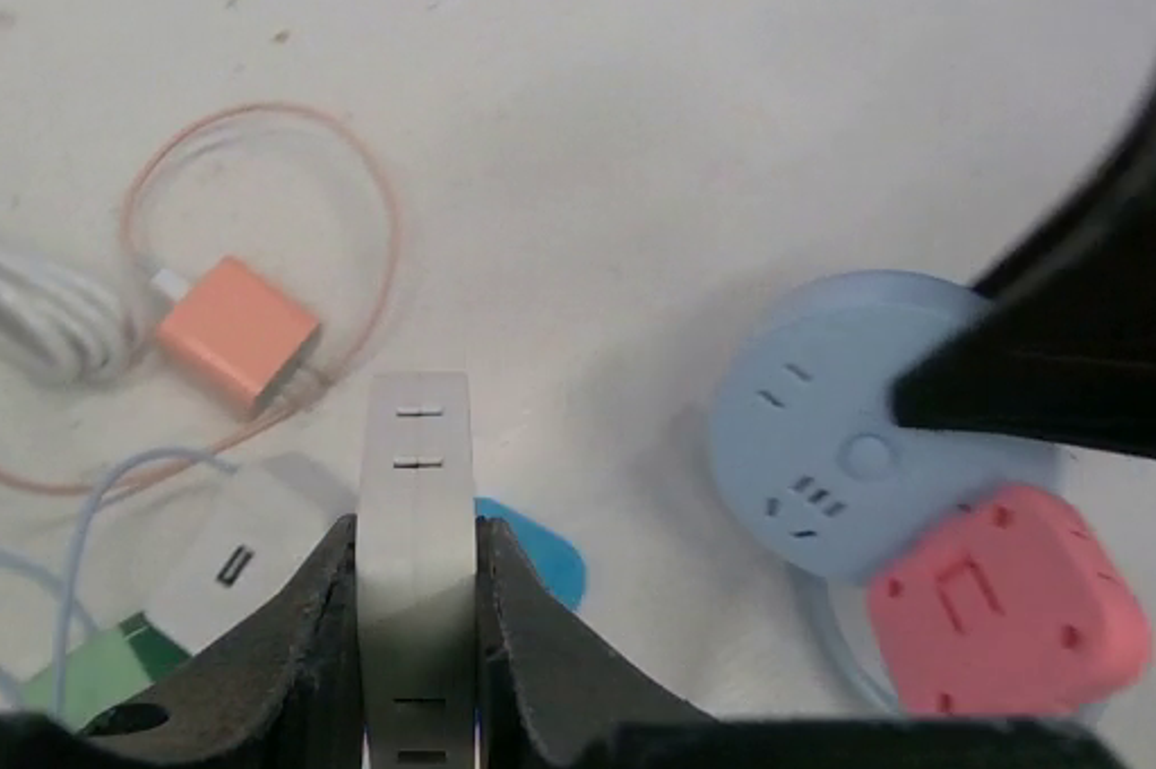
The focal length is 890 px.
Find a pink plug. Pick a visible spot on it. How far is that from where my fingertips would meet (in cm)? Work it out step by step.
Where the fingertips would meet: at (429, 531), depth ≈ 14.8 cm
Pink plug: at (1010, 614), depth ≈ 22.7 cm
Ahead = object depth - fingertip depth = 22.7 - 14.8 = 7.9 cm
Right of the fingertips ≈ 14.7 cm
Down from the fingertips ≈ 3.5 cm
Total distance = √(ahead² + right² + down²) = √(7.9² + 14.7² + 3.5²) = 17.1 cm
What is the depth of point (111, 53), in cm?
35.6
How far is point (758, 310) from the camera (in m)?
0.381
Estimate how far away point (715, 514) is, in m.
0.346
